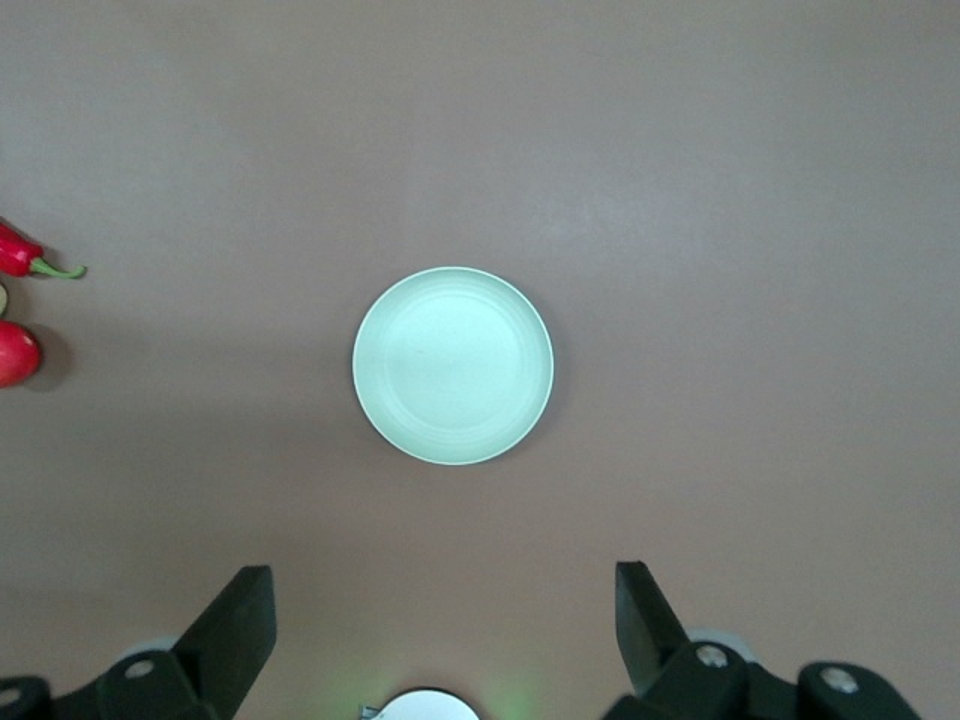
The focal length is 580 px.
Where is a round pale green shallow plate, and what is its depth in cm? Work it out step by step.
Position in the image: (452, 351)
Opposite edges: (353, 366), (552, 366)
Size in the image = 552 - 353 = 199 px
Actual size: about 22.4 cm
Distance from the camera = focal length * actual size / size in the image = 580 * 22.4 / 199 = 65.3 cm
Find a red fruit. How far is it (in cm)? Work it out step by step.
Position in the image: (18, 345)
Opposite edges: (20, 326), (20, 381)
Size in the image = 381 - 326 = 55 px
Actual size: about 6.3 cm
Distance from the camera = focal length * actual size / size in the image = 580 * 6.3 / 55 = 66.4 cm
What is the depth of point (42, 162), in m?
0.650
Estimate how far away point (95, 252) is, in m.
0.665
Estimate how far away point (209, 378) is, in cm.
68.6
